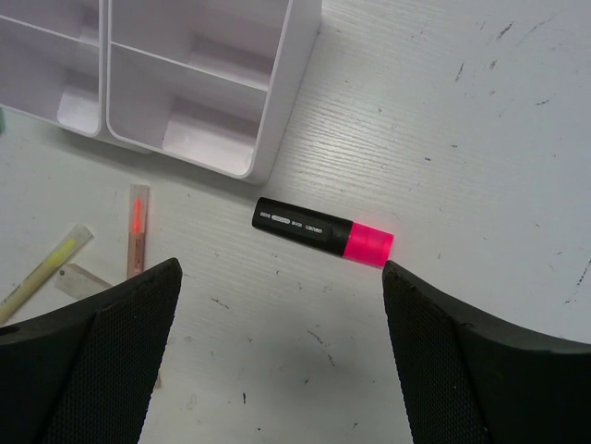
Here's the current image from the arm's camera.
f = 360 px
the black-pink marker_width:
2.5 cm
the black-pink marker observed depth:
26.3 cm
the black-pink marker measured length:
10.3 cm
